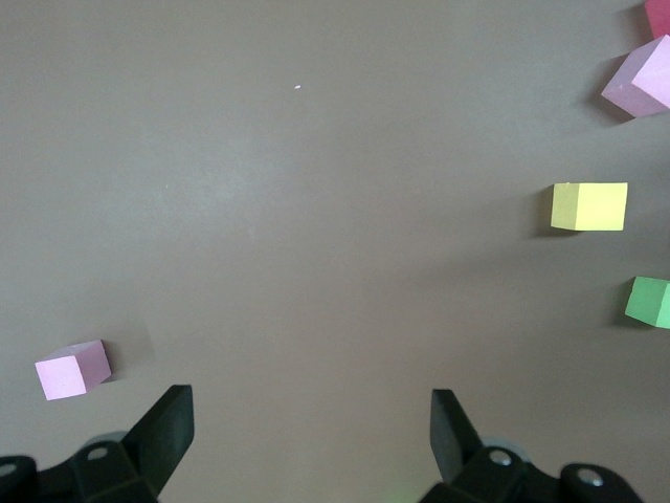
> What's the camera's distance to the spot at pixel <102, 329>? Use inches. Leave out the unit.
24.8
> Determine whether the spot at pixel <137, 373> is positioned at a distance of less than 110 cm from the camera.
yes
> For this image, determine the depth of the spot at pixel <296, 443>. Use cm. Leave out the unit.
64.8
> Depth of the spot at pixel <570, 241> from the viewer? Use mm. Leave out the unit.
577
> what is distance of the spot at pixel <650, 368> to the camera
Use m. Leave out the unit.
0.602
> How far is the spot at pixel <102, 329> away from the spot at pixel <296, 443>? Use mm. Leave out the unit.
356
